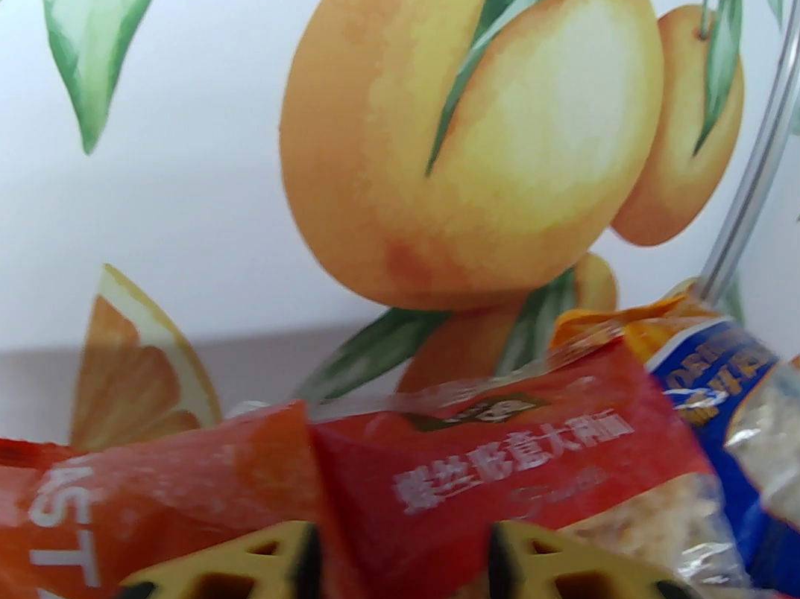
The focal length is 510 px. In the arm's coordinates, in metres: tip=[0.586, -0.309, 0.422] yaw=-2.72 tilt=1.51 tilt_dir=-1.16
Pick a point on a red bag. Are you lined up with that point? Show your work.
Red bag: pixel (504, 461)
Going straight down, the gripper lands at: (355, 575)
Offset right in the picture ≈ 0.038 m
Offset up in the picture ≈ 0.030 m
Picture right, in the arm's axes = (cos(yaw), sin(yaw)) = (cos(-2.72), sin(-2.72)) = (-0.912, -0.409)
Picture up, in the arm's axes = (-sin(yaw), cos(yaw)) = (0.409, -0.912)
Move = offset right · picture right + offset up · picture up = 0.038 · (-0.912, -0.409) + 0.030 · (0.409, -0.912) = (-0.022, -0.043) m
Target = tip + move = (0.586, -0.309) + (-0.022, -0.043) = (0.564, -0.352) m
Distance to move = √((-0.022)² + (-0.043)²) = 0.048 m
Lined up (within 0.02 m)? 0.048 ≥ 0.02, so no
